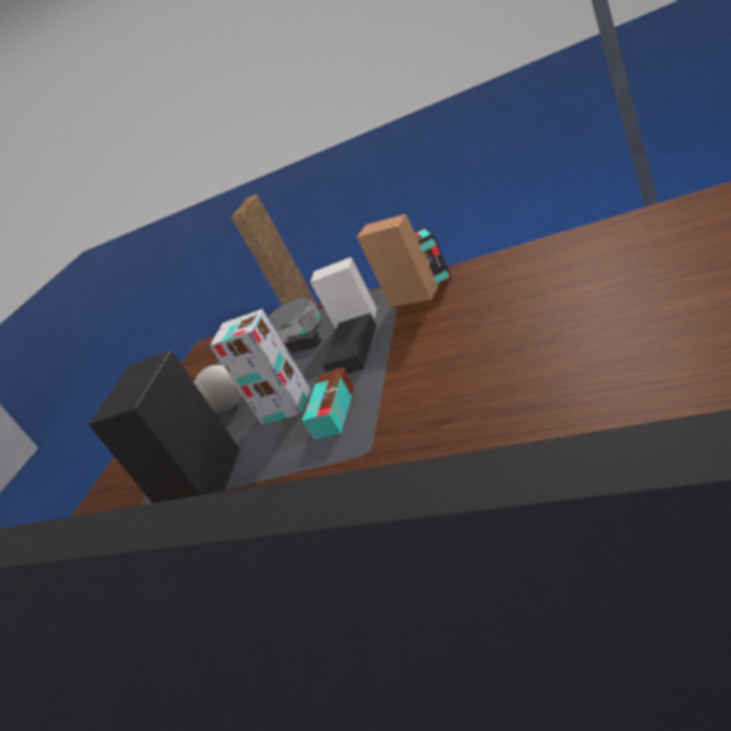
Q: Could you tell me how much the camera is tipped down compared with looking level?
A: 29°
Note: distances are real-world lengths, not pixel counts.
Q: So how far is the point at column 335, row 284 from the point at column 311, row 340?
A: 9 cm
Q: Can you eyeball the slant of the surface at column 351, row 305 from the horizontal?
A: 90°
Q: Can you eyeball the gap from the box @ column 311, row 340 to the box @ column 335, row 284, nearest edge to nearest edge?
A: 3 cm
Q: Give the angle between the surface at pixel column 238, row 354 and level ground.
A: 90°
